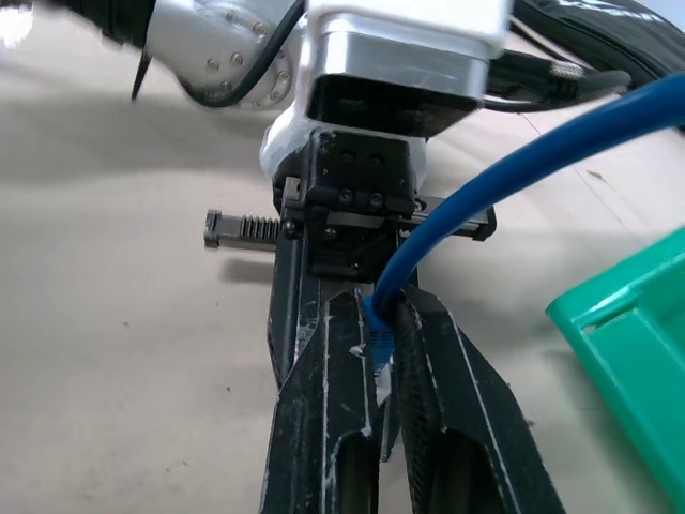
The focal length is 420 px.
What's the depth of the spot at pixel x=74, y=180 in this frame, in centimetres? Maybe 18.3 centimetres.
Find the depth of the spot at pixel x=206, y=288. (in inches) Somewhere near 6.3 inches.
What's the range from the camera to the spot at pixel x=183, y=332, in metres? The camera is 0.148 metres from the spot at pixel x=183, y=332.
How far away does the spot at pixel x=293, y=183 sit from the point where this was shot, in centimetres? 13.9 centimetres from the camera.
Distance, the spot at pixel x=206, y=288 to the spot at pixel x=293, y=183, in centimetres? That's roughly 5.5 centimetres.
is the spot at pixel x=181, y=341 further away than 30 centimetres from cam no
